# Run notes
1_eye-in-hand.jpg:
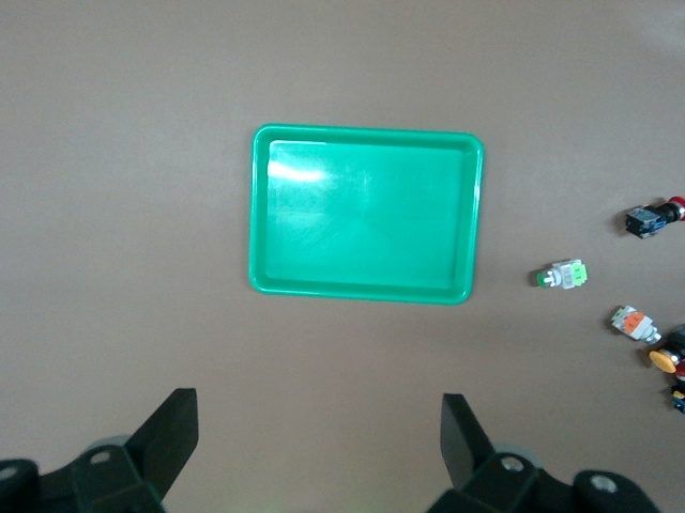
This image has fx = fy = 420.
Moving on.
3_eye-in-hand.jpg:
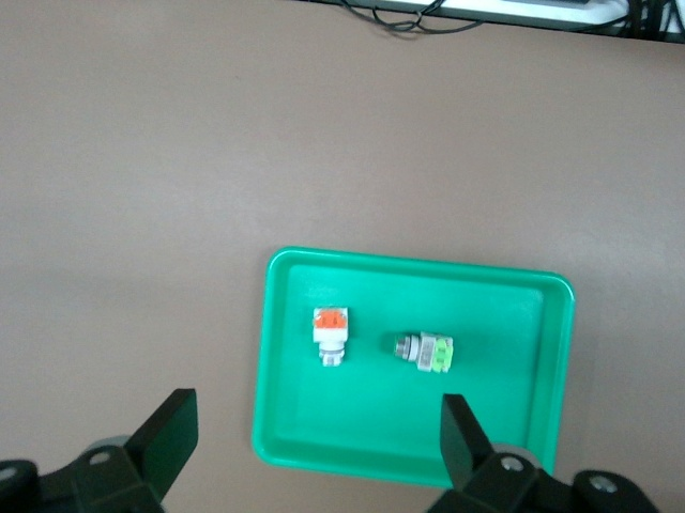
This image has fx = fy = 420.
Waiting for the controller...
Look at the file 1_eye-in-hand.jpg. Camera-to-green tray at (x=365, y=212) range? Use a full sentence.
The distance from the camera to the green tray at (x=365, y=212) is 637 mm.
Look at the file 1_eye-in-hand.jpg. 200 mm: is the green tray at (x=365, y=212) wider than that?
Yes
